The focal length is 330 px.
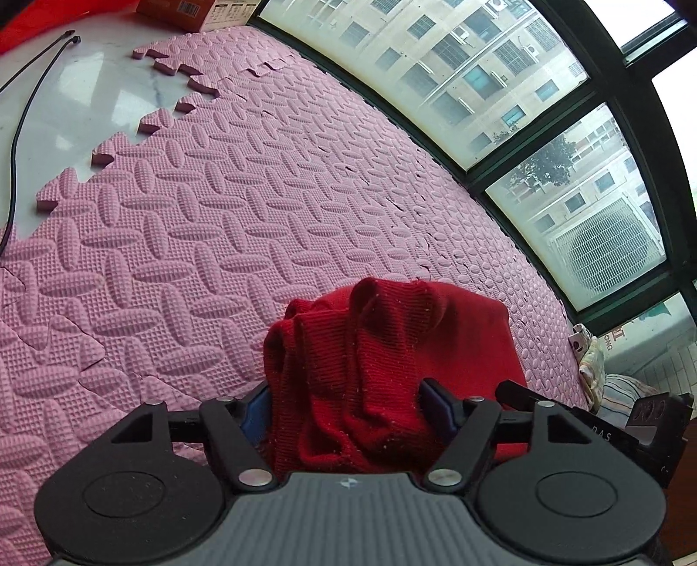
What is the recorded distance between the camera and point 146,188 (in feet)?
0.55

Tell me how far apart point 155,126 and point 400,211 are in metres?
0.27

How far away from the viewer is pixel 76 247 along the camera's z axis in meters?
0.12

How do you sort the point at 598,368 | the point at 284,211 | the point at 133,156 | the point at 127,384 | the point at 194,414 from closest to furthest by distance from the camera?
the point at 194,414
the point at 127,384
the point at 133,156
the point at 284,211
the point at 598,368

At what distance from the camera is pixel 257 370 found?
16.5cm

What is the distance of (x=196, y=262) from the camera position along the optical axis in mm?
171

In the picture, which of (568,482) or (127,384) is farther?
(127,384)

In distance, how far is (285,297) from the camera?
19.9cm

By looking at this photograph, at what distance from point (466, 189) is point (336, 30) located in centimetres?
42.0

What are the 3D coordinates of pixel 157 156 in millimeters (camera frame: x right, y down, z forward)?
(-138, -107, 183)

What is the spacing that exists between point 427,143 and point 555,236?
41.4 centimetres

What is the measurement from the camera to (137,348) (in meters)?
0.13

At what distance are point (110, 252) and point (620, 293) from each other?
3.703ft

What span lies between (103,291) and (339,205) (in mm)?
213

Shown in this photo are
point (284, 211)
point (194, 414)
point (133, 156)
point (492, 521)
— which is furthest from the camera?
point (284, 211)

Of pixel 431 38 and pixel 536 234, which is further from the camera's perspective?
pixel 536 234

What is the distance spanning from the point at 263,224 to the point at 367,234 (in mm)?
107

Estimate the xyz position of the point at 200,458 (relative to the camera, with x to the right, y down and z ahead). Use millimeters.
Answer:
(-67, 67, 122)

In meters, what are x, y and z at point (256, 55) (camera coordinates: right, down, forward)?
(-0.136, -0.361, 0.347)

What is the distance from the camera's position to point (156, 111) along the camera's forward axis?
7.81 inches

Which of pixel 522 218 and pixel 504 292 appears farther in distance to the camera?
pixel 522 218

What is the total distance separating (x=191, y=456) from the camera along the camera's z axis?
12.0 centimetres

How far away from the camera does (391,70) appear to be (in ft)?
1.64
